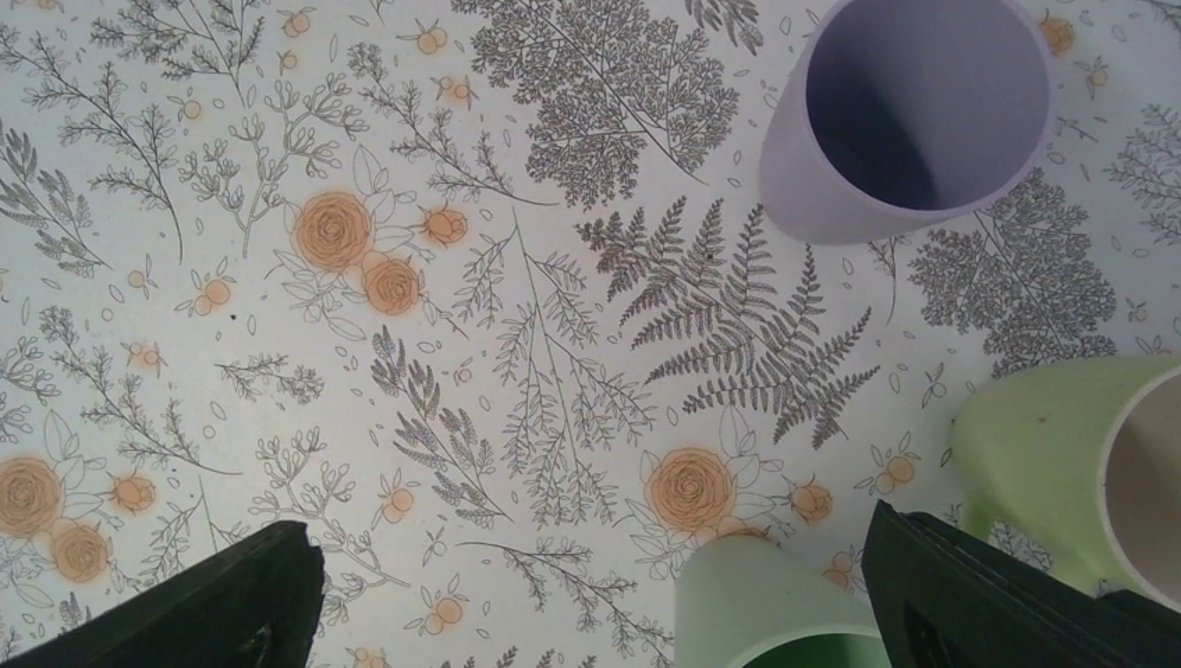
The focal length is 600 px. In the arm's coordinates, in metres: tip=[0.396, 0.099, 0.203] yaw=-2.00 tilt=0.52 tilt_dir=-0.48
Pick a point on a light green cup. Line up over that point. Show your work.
Light green cup: pixel (765, 615)
Where the gripper would land: (600, 439)
Offset right in the image ≈ 0.047 m
Offset up in the image ≈ -0.041 m
Image right, in the arm's axes = (cos(yaw), sin(yaw)) = (cos(-2.00), sin(-2.00)) = (-0.416, -0.909)
Image up, in the arm's axes = (-sin(yaw), cos(yaw)) = (0.909, -0.416)
Move = offset right * image right + offset up * image up = 0.047 * (-0.416, -0.909) + (-0.041) * (0.909, -0.416) = (-0.057, -0.026) m
Goal = tip + move = (0.396, 0.099) + (-0.057, -0.026) = (0.339, 0.073) m
Distance to move = sqrt((-0.057)^2 + (-0.026)^2) = 0.063 m
Lined up already (within 0.02 m)? 0.063 >= 0.02, so no
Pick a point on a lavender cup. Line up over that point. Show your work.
Lavender cup: pixel (908, 128)
Where the gripper would land: (600, 439)
Offset right in the image ≈ 0.129 m
Offset up in the image ≈ 0.131 m
Image right, in the arm's axes = (cos(yaw), sin(yaw)) = (cos(-2.00), sin(-2.00)) = (-0.416, -0.909)
Image up, in the arm's axes = (-sin(yaw), cos(yaw)) = (0.909, -0.416)
Move = offset right * image right + offset up * image up = 0.129 * (-0.416, -0.909) + 0.131 * (0.909, -0.416) = (0.065, -0.172) m
Goal = tip + move = (0.396, 0.099) + (0.065, -0.172) = (0.461, -0.073) m
Distance to move = sqrt(0.065^2 + (-0.172)^2) = 0.184 m
Lined up already (within 0.02 m)? 0.184 >= 0.02, so no
